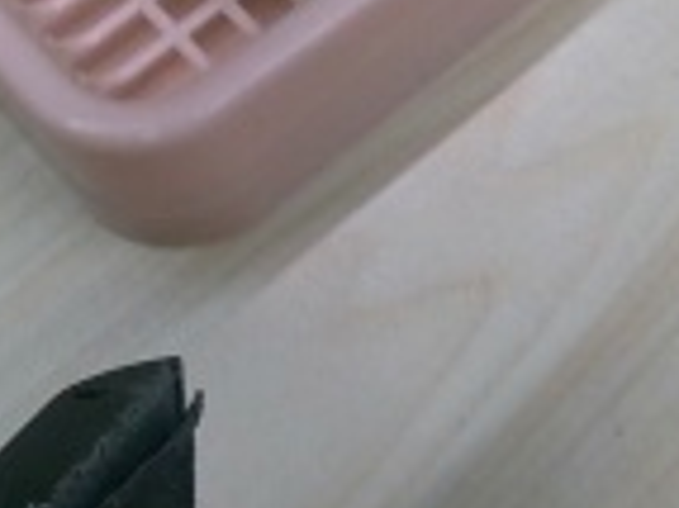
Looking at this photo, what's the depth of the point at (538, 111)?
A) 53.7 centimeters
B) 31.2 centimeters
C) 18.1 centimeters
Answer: C) 18.1 centimeters
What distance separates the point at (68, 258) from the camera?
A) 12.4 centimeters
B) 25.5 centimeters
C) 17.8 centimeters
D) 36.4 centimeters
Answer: C) 17.8 centimeters
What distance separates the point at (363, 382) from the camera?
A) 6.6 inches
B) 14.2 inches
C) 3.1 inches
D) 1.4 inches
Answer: A) 6.6 inches
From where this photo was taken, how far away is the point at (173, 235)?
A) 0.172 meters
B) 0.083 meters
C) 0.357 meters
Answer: A) 0.172 meters
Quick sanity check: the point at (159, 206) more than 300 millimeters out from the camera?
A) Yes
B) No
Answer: B) No
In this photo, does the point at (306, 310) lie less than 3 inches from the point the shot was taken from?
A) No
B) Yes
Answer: A) No
